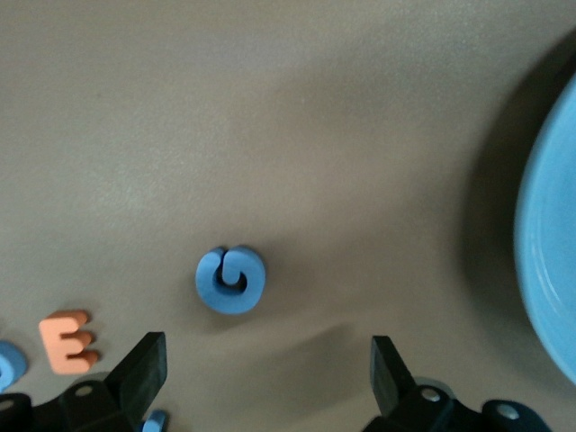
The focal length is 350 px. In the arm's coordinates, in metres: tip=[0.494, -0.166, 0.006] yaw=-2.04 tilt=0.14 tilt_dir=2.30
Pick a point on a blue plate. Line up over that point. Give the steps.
Blue plate: pixel (544, 236)
Where the gripper would land: (271, 336)
Error right in the image ≈ 0.117 m
Error up in the image ≈ 0.056 m
Image right, in the arm's axes = (cos(yaw), sin(yaw)) = (cos(-2.04), sin(-2.04)) = (-0.452, -0.892)
Image up, in the arm's axes = (-sin(yaw), cos(yaw)) = (0.892, -0.452)
Move = error right × image right + error up × image up = 0.117 × (-0.452, -0.892) + 0.056 × (0.892, -0.452) = (-0.003, -0.130) m
New position = tip + move = (0.494, -0.166) + (-0.003, -0.130) = (0.491, -0.296) m
Length of the move = √((-0.003)² + (-0.130)²) = 0.130 m
Already lined up (within 0.02 m)? 0.130 ≥ 0.02, so no
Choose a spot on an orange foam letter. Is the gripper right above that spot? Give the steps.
Orange foam letter: pixel (65, 342)
Where the gripper would land: (271, 336)
Error right in the image ≈ -0.104 m
Error up in the image ≈ 0.000 m
Image right, in the arm's axes = (cos(yaw), sin(yaw)) = (cos(-2.04), sin(-2.04)) = (-0.452, -0.892)
Image up, in the arm's axes = (-sin(yaw), cos(yaw)) = (0.892, -0.452)
Move = error right × image right + error up × image up = -0.104 × (-0.452, -0.892) + 0.000 × (0.892, -0.452) = (0.047, 0.093) m
New position = tip + move = (0.494, -0.166) + (0.047, 0.093) = (0.541, -0.073) m
Length of the move = √(0.047² + 0.093²) = 0.104 m
Lined up (within 0.02 m)? 0.104 ≥ 0.02, so no
